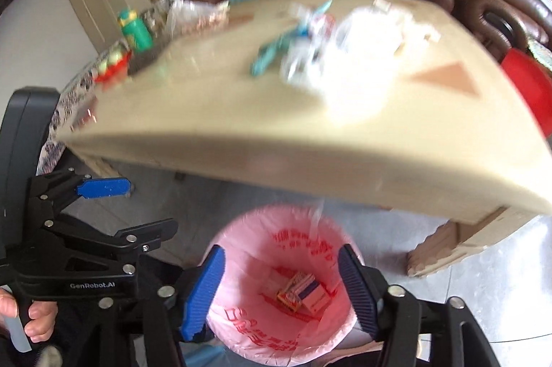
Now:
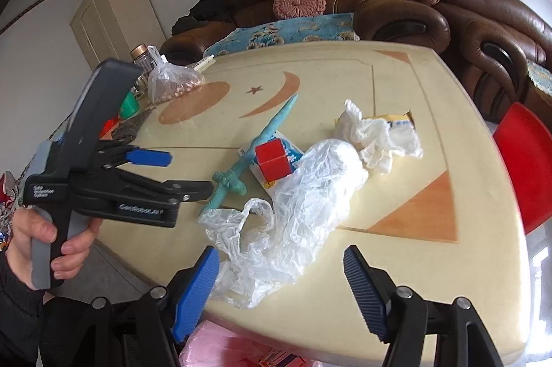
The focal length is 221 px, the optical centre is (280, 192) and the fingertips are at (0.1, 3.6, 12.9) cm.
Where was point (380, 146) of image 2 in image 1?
[406, 28]
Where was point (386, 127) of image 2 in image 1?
[410, 16]
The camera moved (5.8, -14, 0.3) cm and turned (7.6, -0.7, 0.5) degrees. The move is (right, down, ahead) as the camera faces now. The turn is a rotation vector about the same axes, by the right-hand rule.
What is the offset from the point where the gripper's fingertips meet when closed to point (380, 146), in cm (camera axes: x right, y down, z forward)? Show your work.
Match in image 1: (406, 28)
Lens distortion: too large to triangulate
Depth ≈ 21.4 cm
Right of the camera ≈ 10.6 cm
Down from the camera ≈ -4.9 cm
From the fingertips = (right, down, depth) − fingertips = (10.6, -4.9, 21.4) − (0.1, 3.6, 12.9) = (10.5, -8.5, 8.5) cm
Between the fingers? no
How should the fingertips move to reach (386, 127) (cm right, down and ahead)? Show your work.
Match in image 1: (410, 16)
Lens distortion: too large to triangulate
Depth ≈ 20.6 cm
Right of the camera ≈ 11.2 cm
Down from the camera ≈ -6.9 cm
From the fingertips = (right, down, depth) − fingertips = (11.2, -6.9, 20.6) − (0.1, 3.6, 12.9) = (11.1, -10.5, 7.7) cm
Between the fingers? no
